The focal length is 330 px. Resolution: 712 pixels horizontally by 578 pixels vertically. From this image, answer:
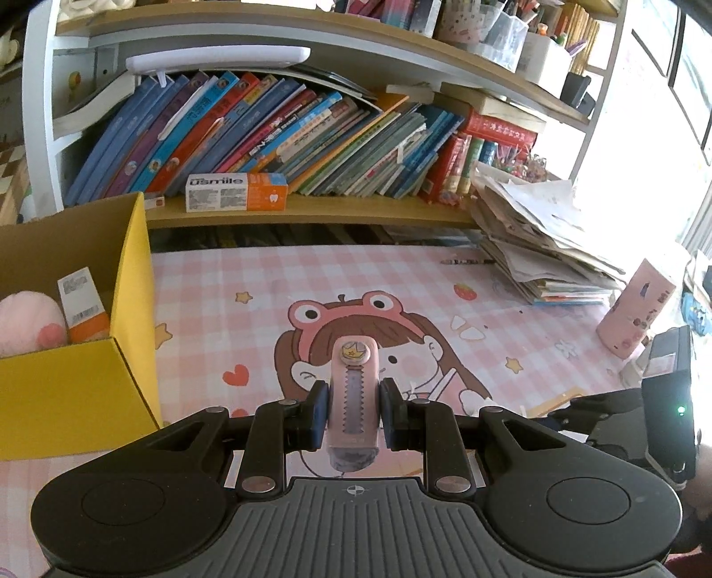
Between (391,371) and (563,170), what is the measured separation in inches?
24.62

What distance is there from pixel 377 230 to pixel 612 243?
518mm

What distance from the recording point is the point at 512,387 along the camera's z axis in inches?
13.61

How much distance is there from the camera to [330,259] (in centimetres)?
46.3

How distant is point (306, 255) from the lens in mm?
457

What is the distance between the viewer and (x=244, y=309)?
1.161 ft

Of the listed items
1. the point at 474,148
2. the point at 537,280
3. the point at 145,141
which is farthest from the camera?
the point at 474,148

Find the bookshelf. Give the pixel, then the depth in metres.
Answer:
(311, 209), 0.488 metres

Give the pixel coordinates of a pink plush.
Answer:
(26, 320)

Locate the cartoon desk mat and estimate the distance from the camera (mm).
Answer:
(511, 289), 514 mm

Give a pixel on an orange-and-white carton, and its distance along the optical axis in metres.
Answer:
(82, 303), 0.229 metres

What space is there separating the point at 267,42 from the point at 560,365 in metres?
0.702

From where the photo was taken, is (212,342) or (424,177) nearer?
(212,342)

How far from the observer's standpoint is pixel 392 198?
0.590m

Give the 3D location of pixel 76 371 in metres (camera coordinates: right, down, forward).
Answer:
(-0.162, 0.038, 0.138)

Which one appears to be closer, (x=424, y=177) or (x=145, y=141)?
(x=145, y=141)

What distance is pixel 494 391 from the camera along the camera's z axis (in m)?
0.335

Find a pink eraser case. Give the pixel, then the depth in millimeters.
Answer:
(353, 400), 122 millimeters

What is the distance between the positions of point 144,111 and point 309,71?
251mm

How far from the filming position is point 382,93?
503 millimetres

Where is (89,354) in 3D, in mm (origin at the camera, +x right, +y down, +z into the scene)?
(-148, 26, 138)

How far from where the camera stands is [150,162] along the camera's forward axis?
0.384 m
